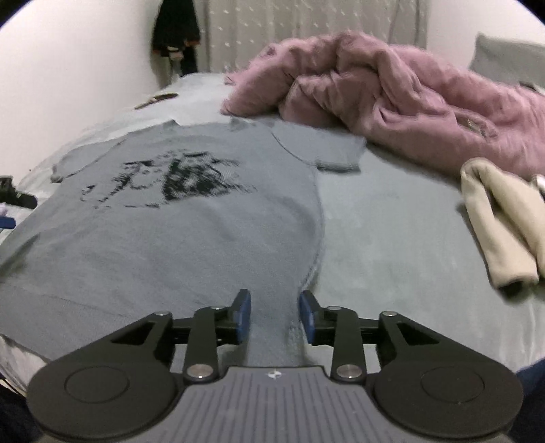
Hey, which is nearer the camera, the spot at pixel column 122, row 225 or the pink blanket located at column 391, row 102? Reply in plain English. The spot at pixel column 122, row 225.
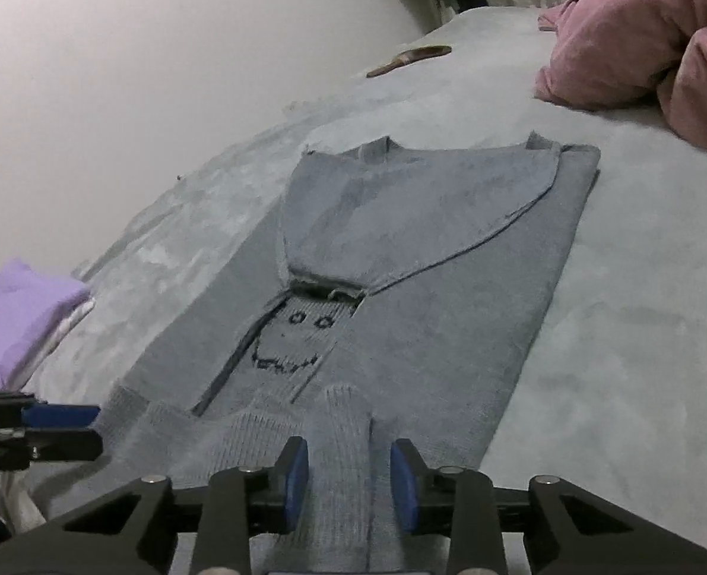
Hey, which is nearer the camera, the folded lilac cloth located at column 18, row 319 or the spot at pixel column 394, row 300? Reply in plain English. The spot at pixel column 394, row 300.
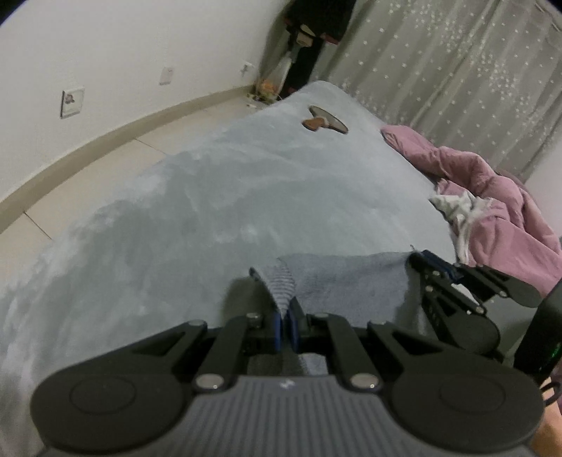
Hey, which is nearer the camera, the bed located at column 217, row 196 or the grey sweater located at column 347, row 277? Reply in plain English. The grey sweater.
